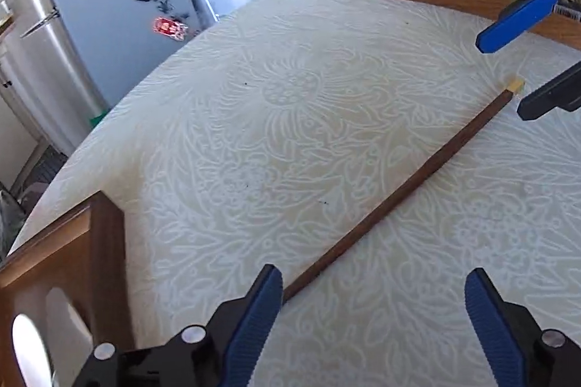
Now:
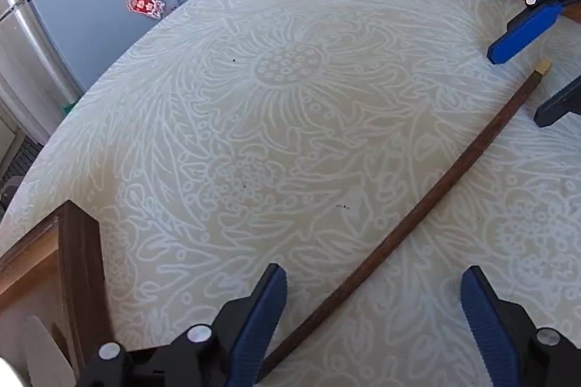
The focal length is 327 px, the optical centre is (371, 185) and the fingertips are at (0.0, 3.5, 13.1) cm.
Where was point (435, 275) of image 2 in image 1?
[394, 259]
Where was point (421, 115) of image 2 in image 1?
[397, 130]
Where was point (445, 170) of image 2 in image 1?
[411, 174]
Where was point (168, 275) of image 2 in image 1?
[180, 254]
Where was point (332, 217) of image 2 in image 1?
[314, 211]
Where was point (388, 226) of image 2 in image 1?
[358, 218]
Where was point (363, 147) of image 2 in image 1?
[345, 156]
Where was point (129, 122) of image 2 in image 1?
[155, 132]
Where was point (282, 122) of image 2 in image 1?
[282, 135]
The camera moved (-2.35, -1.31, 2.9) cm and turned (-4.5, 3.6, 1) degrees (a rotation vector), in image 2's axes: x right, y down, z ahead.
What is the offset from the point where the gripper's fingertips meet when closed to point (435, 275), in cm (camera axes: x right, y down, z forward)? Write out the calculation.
Match in image 1: (394, 259)
Lens distortion: small
Corrected for the turn = (394, 259) rotated by (4.5, -3.6, -1) degrees = (374, 232)
Shift in x = 374 − 435 = -61 px
Pixels from centre = 374 − 371 = 3 px
Depth = (focal length × move right − pixels from centre × move ahead) / shift = (327 × (-2.35) − 3 × 2.9) / (-61) = (-768.45 − 8.7) / (-61) = -777.15 / (-61) = 12.7 cm
Right of the camera ≈ 2.6 cm
Down from the camera ≈ 3.6 cm
From the fingertips = (right, down, depth) − fingertips = (2.6, 3.6, 12.7) − (0.0, 3.5, 13.1) = (2.6, 0.1, -0.4) cm
If I closed now, would that point be between the fingertips? maybe
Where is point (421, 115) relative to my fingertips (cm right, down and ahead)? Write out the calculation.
Match in image 1: (397, 130)
Lens distortion: small
Corrected for the turn = (397, 130) rotated by (4.5, -3.6, -1) degrees = (375, 103)
Shift in x = 375 − 421 = -46 px
Pixels from centre = 375 − 371 = 4 px
Depth = (focal length × move right − pixels from centre × move ahead) / shift = (327 × (-2.35) − 4 × 2.9) / (-46) = (-768.45 − 11.6) / (-46) = -780.05 / (-46) = 17.0 cm
Right of the camera = (x − centre x) × depth / focal length = (421 − 371) × 17.0 / 327 = 2.6 cm
Down from the camera = (y − centre y) × depth / focal length = (115 − 185) × 17.0 / 327 = -3.6 cm
From the fingertips = (right, down, depth) − fingertips = (2.6, -3.6, 17.0) − (0.0, 3.5, 13.1) = (2.6, -7.1, 3.9) cm
If I closed now, would that point be between the fingertips? no
